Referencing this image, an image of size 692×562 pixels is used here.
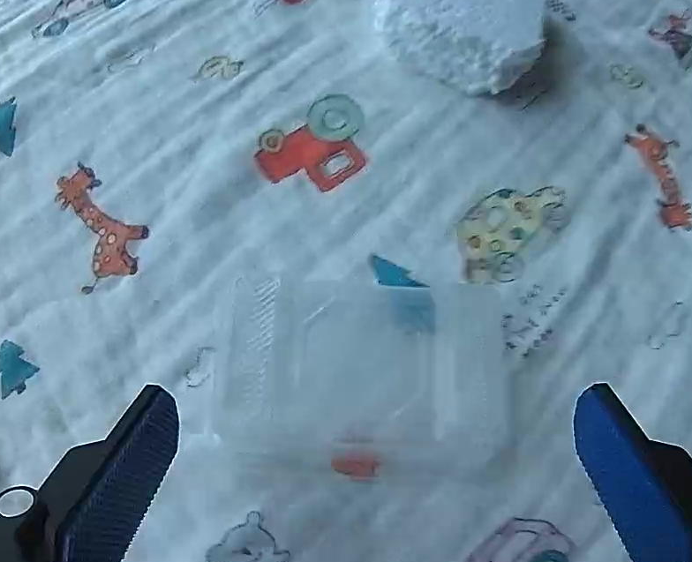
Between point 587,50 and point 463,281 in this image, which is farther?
point 587,50

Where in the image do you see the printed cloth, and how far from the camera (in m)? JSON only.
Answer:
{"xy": [18, 139], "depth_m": 0.181}

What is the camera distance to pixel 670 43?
0.224m

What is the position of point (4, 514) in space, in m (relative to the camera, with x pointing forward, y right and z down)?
(0.069, -0.055, 0.038)

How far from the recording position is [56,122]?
185 mm

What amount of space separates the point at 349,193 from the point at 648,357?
0.116 meters

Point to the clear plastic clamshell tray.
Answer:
[364,375]

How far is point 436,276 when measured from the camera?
0.170m

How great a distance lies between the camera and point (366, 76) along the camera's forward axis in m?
0.200

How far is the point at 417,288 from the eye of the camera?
0.553 feet

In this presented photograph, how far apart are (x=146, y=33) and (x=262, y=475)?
0.181 meters

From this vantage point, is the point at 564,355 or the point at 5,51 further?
the point at 5,51

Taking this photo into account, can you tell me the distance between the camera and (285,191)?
17.9 cm

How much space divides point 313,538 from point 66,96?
0.606 ft

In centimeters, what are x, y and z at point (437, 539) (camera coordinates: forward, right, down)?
(13.9, 2.5, 7.3)

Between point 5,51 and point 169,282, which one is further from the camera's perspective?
point 5,51

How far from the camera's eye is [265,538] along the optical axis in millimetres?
137

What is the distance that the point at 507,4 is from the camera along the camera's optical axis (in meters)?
0.189

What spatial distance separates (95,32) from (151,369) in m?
0.153
